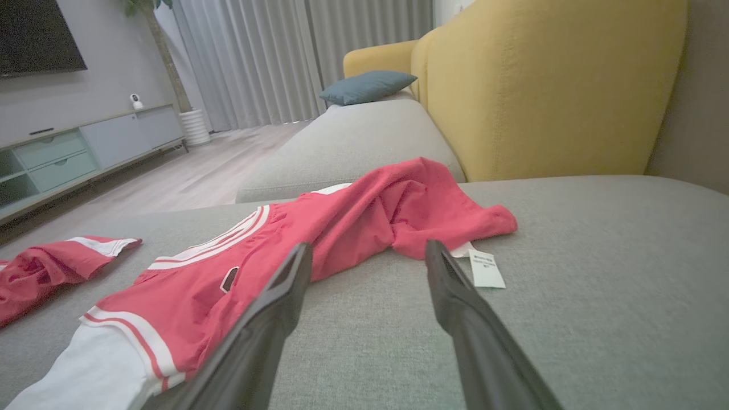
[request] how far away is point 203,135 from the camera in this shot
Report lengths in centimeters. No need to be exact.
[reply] 319 cm
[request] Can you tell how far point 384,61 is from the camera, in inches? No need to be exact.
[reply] 100 in
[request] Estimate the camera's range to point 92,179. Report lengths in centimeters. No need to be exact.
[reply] 196 cm
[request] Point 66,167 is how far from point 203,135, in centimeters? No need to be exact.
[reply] 155 cm
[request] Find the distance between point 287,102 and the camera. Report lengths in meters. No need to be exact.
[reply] 3.63 m
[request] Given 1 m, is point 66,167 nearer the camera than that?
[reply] no
